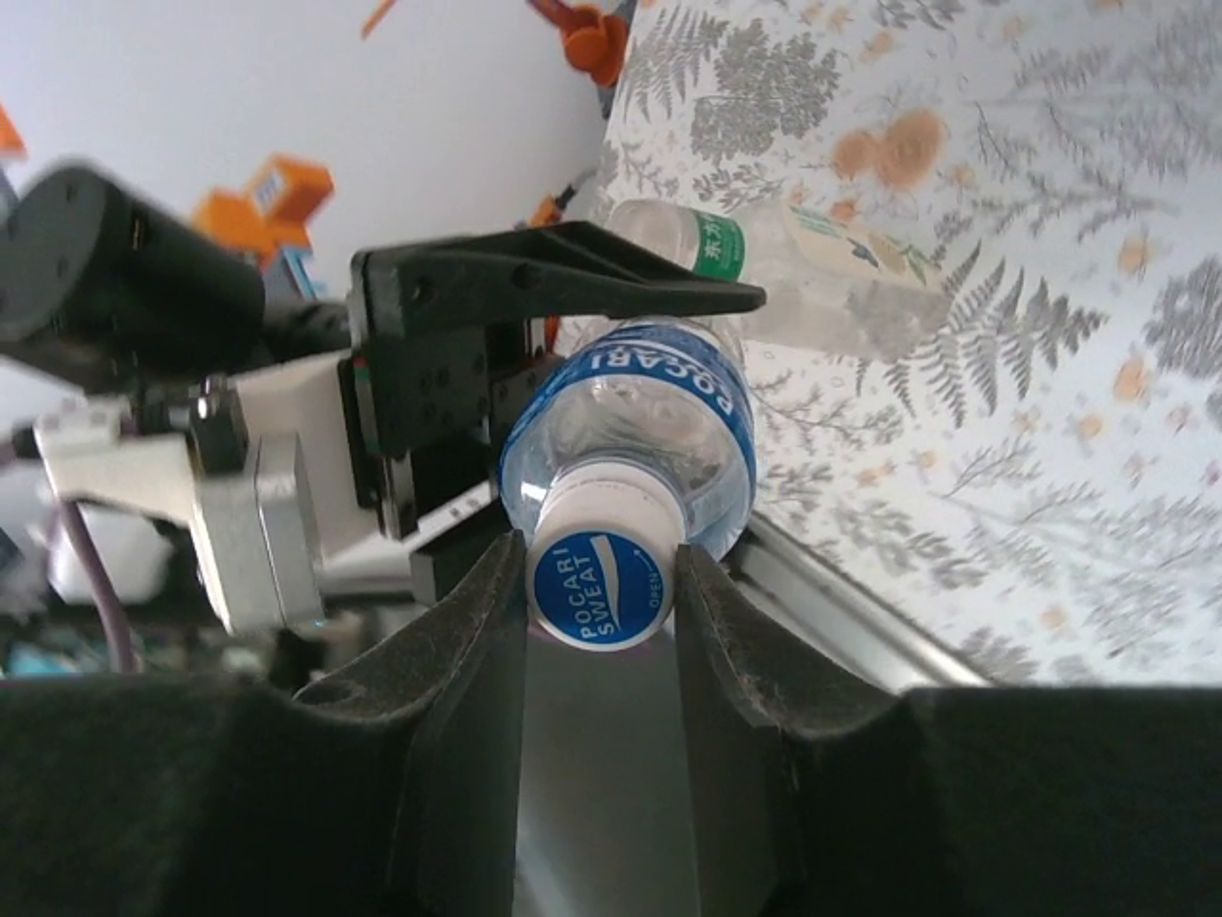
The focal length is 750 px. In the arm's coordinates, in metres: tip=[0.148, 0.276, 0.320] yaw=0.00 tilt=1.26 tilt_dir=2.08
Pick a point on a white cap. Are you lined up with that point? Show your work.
White cap: pixel (600, 562)
Going straight down, the gripper lands at: (1211, 548)
Error right in the picture ≈ 0.020 m, after correcting for the viewing angle (in raw pixels, the point is left of the landing spot)
Error up in the picture ≈ -0.002 m
Picture right, in the arm's axes = (cos(yaw), sin(yaw)) = (cos(0.00), sin(0.00)) = (1.000, 0.000)
Picture up, in the arm's axes = (-sin(yaw), cos(yaw)) = (0.000, 1.000)
Move = error right × picture right + error up × picture up = 0.020 × (1.000, 0.000) + (-0.002) × (0.000, 1.000) = (0.020, -0.002) m
New position = tip + move = (0.148, 0.276) + (0.020, -0.002) = (0.168, 0.274) m
Distance to move = √(0.020² + (-0.002)²) = 0.02010 m
Lined up (within 0.02 m)? 0.02010 ≥ 0.02, so no
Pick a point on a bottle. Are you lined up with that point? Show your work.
Bottle: pixel (631, 453)
Going straight down, the gripper lands at: (1211, 548)
Error right in the picture ≈ -0.011 m
Error up in the picture ≈ 0.021 m
Picture right, in the arm's axes = (cos(yaw), sin(yaw)) = (cos(0.00), sin(0.00)) = (1.000, 0.000)
Picture up, in the arm's axes = (-sin(yaw), cos(yaw)) = (0.000, 1.000)
Move = error right × picture right + error up × picture up = -0.011 × (1.000, 0.000) + 0.021 × (0.000, 1.000) = (-0.011, 0.021) m
New position = tip + move = (0.148, 0.276) + (-0.011, 0.021) = (0.137, 0.297) m
Distance to move = √((-0.011)² + 0.021²) = 0.024 m
Lined up (within 0.02 m)? 0.024 ≥ 0.02, so no
